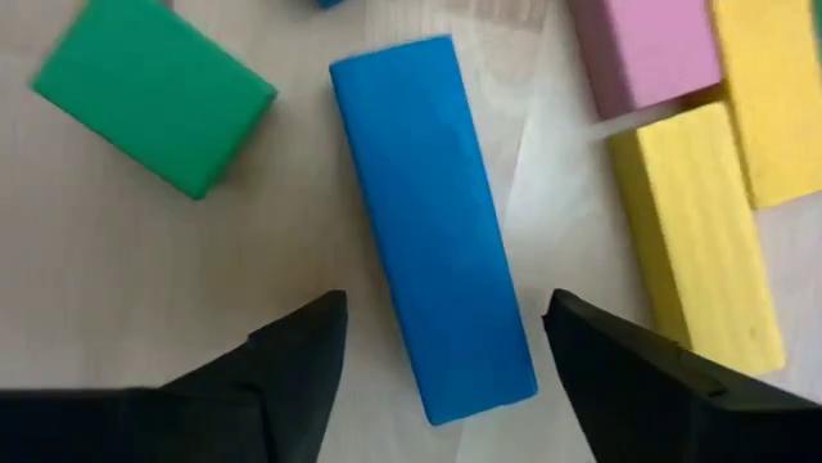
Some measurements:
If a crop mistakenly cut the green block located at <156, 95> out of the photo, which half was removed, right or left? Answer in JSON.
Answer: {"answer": "left"}
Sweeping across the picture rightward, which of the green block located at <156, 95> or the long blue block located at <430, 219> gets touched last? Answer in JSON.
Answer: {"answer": "the long blue block"}
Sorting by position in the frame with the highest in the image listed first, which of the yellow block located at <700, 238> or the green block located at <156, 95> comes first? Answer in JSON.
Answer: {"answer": "the green block"}
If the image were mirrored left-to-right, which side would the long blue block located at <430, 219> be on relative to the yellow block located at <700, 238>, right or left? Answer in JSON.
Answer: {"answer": "right"}
